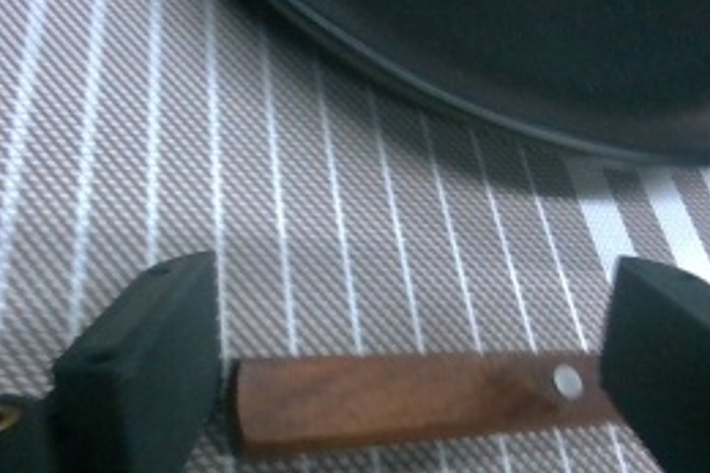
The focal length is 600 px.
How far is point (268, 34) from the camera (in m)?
0.152
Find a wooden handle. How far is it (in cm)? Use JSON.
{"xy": [342, 403], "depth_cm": 9.9}
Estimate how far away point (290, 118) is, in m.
0.141
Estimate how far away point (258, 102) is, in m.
0.140
